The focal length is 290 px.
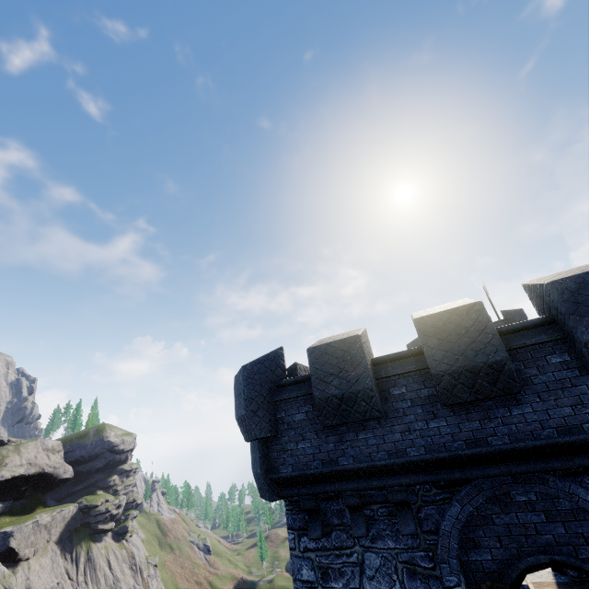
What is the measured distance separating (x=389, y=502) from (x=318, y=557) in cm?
201

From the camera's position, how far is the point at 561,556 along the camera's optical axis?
5566 mm

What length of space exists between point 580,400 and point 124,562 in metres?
94.7

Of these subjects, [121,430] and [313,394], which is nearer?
[313,394]

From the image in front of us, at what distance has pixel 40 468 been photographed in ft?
185

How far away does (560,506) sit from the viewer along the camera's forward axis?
5867 millimetres

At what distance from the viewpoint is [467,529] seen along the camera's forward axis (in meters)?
6.33

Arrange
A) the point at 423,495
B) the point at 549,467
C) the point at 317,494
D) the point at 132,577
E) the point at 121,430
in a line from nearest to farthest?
the point at 549,467
the point at 423,495
the point at 317,494
the point at 132,577
the point at 121,430

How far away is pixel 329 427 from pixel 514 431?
3.60 m

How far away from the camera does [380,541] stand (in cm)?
607

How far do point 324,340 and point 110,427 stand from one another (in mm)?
92084

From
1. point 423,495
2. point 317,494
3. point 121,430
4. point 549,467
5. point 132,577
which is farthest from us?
point 121,430

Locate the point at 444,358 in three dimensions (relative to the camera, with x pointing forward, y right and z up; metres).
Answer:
(5.87, 2.98, -1.27)

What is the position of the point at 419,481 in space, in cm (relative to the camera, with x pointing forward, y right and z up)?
(582, 246, -370)

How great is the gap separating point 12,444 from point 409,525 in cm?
8216

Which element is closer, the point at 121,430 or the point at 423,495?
the point at 423,495

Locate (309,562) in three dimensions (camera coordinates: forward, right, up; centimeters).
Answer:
(646, 33, -589)

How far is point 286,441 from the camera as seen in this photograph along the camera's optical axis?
7141 mm

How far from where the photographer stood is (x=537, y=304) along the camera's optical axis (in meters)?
6.36

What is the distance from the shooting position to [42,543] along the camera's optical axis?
52875mm

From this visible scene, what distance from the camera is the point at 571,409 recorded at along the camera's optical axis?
5203 millimetres

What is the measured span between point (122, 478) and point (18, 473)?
2809 centimetres

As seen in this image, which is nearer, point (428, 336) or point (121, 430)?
point (428, 336)
